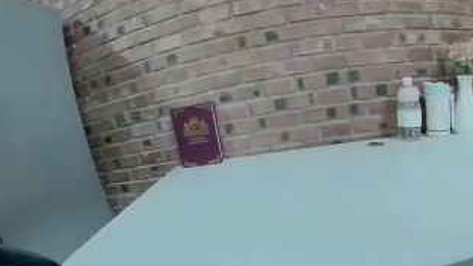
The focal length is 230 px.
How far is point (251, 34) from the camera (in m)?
0.716
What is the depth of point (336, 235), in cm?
32.4
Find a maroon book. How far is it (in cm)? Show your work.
Pixel: (195, 135)
Opposite edges: (176, 139), (218, 131)
Size in the image = sqrt((218 - 176)**2 + (139 - 131)**2) = 43 px
Actual size ~ 15.7 cm
Distance from the camera = focal length * actual size / size in the image = 230 * 15.7 / 43 = 84.0 cm
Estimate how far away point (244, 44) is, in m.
0.731
